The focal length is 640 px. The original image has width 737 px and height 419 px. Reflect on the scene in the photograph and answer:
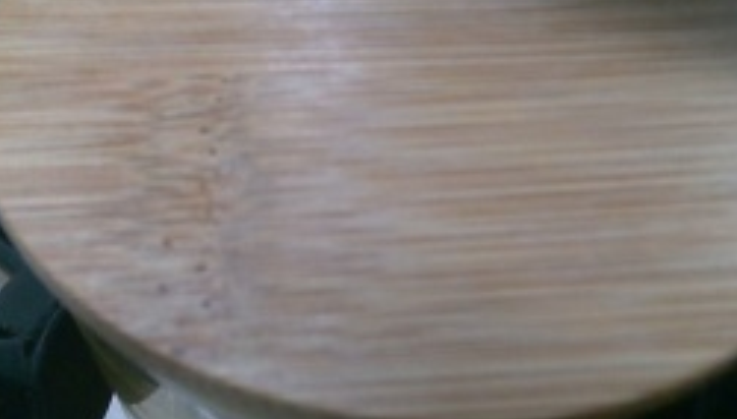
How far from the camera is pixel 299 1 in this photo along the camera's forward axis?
0.193 ft

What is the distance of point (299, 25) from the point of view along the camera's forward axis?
57 mm

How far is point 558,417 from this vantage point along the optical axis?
41mm

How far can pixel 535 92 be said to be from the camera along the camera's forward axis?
0.056m

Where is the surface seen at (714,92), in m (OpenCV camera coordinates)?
(0.029, -0.010, 0.058)

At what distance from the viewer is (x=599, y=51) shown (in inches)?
2.34

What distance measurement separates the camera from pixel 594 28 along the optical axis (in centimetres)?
6.1

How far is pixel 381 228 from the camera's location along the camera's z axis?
0.047 meters

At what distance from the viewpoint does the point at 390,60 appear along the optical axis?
0.183 ft

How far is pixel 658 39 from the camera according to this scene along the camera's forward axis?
61 mm

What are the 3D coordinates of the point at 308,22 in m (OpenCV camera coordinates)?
(-0.006, -0.017, 0.058)

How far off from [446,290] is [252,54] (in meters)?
0.026

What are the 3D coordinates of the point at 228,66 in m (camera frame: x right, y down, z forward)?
(-0.012, -0.012, 0.054)
